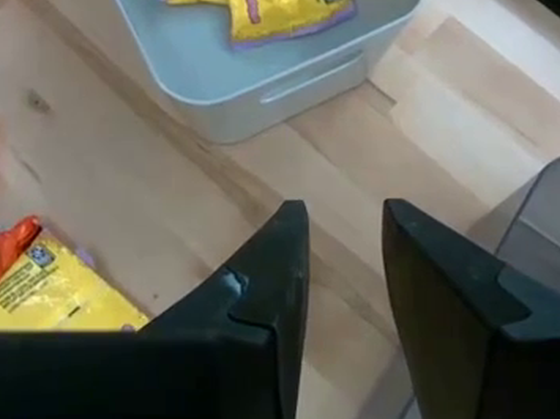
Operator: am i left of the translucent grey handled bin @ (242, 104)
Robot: nope
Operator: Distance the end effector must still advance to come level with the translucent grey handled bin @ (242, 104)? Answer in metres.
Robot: 0.133
